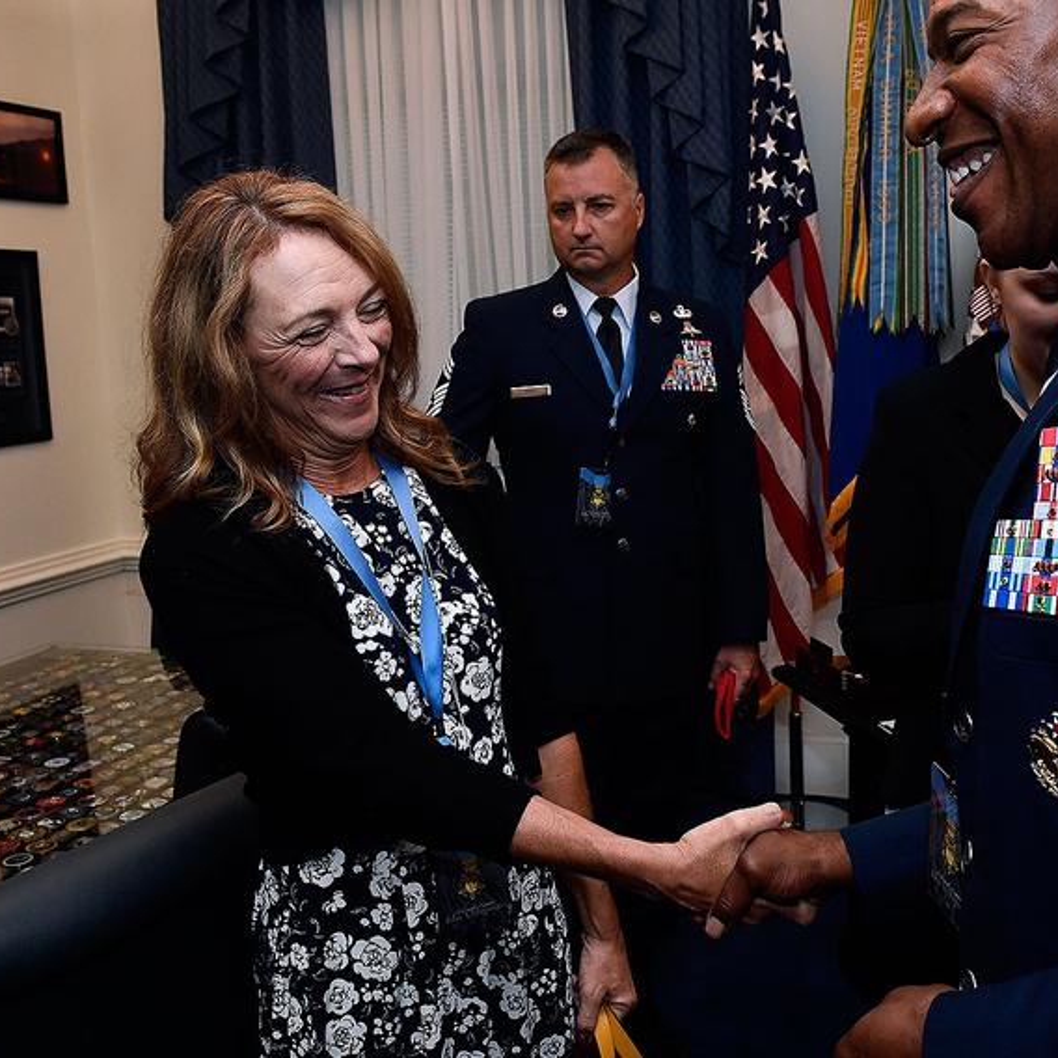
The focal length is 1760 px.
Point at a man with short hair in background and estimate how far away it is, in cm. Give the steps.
Pixel: (623, 498)
Edges: (567, 140), (656, 911)
Apparent size = sqrt((656 - 567)^2 + (911 - 140)^2) = 776 px
Actual size: about 119.4 cm
Depth = focal length * actual size / apparent size = 1760 * 119.4 / 776 = 270.8 cm
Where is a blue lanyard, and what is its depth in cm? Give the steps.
Pixel: (358, 565)
Edges: (302, 479), (447, 744)
Apparent size = sqrt((447 - 302)^2 + (744 - 479)^2) = 302 px
Actual size: about 25.0 cm
Depth = focal length * actual size / apparent size = 1760 * 25.0 / 302 = 145.7 cm
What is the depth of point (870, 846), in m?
1.401
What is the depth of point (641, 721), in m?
2.777
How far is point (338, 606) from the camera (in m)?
1.421
